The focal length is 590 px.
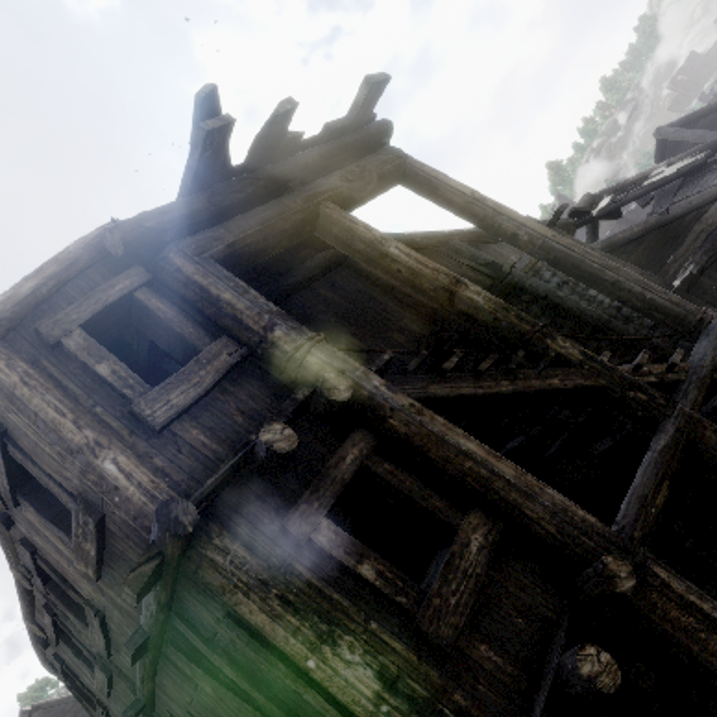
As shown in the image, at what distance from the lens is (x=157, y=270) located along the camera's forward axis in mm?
6115

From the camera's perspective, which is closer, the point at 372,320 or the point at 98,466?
the point at 98,466

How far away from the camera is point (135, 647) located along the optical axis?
16.3 feet

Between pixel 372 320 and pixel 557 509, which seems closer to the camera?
pixel 557 509

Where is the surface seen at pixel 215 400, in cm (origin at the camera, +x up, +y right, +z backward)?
(-38, -131, -524)

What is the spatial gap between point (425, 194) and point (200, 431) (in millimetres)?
5803

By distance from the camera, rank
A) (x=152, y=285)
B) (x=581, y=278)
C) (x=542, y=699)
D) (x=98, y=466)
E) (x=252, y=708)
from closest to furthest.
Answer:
(x=542, y=699)
(x=98, y=466)
(x=252, y=708)
(x=152, y=285)
(x=581, y=278)

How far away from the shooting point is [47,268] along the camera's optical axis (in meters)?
5.63

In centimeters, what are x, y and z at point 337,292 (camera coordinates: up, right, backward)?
(107, -41, -1024)

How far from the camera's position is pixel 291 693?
13.9 feet

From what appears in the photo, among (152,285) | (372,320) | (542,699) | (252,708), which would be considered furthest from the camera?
(372,320)

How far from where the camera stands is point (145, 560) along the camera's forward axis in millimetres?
3902

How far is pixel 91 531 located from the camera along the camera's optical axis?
186 inches

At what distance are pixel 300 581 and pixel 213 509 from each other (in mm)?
875

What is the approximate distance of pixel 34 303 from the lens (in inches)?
209

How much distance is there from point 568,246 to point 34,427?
7.21 m

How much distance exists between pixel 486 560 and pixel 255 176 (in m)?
5.11

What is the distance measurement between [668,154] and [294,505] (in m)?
28.8

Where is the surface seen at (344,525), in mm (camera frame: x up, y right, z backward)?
(-1941, -175, -6655)

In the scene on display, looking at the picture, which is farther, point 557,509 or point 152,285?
point 152,285

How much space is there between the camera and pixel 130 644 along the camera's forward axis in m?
4.99

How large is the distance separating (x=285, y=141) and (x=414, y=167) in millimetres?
2435

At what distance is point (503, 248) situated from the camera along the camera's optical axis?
13125mm
